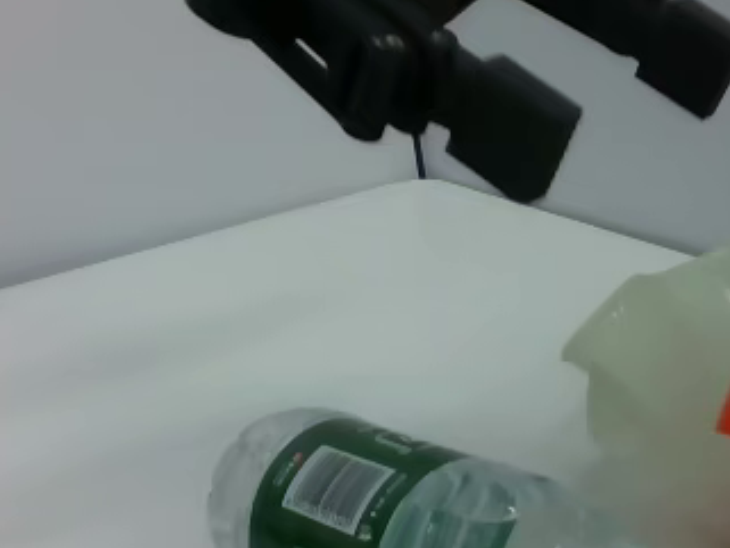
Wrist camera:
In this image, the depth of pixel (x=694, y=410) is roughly 461 millimetres.
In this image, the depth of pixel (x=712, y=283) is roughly 499 millimetres.
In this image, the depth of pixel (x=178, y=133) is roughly 861 millimetres.
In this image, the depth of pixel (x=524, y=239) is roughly 755 millimetres.
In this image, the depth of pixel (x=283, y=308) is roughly 708 millimetres.
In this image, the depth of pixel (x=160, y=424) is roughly 587 millimetres.
